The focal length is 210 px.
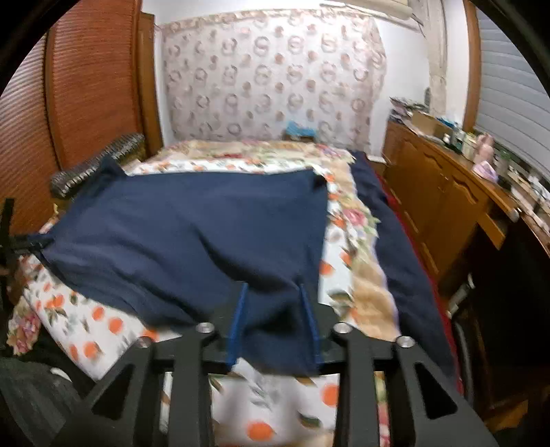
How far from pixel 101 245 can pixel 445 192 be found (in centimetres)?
149.4

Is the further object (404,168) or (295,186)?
(404,168)

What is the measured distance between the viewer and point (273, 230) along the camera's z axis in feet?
0.860

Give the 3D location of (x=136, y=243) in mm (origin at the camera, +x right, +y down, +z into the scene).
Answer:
(-182, 12, 240)

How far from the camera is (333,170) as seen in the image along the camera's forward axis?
1106 millimetres

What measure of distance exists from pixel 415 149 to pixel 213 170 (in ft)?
5.184

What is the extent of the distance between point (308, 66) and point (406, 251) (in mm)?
1868

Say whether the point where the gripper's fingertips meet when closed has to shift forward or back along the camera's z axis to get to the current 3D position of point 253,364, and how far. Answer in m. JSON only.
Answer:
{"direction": "forward", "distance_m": 0.028}

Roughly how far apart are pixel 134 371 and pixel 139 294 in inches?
6.79

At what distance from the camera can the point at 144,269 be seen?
8.34 inches

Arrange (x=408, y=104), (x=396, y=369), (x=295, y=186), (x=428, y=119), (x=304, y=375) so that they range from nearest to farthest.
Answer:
1. (x=396, y=369)
2. (x=304, y=375)
3. (x=295, y=186)
4. (x=428, y=119)
5. (x=408, y=104)

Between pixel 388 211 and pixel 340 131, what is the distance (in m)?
1.424

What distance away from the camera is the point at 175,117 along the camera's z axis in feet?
6.337

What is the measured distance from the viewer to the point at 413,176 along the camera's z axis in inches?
52.99

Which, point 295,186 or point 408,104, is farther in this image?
point 408,104

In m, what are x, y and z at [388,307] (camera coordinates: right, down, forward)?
(0.294, 0.184, 0.460)

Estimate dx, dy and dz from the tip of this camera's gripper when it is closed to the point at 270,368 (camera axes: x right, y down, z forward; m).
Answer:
(-0.003, 0.077, 0.026)

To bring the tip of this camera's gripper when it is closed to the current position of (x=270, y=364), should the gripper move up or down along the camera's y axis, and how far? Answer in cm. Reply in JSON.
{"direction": "down", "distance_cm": 7.3}

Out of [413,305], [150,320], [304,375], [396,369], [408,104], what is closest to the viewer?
[396,369]

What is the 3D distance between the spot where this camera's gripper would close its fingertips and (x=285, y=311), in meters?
0.066

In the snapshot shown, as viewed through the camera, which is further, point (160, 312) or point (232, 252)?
point (232, 252)

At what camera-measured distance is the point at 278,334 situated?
0.176 m

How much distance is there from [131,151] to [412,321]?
34.08 inches

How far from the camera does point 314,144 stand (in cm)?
139.4

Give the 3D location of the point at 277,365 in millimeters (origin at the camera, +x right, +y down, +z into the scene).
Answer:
(3, 110, 155)

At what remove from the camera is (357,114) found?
1.707 meters

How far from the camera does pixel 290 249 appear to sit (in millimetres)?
238
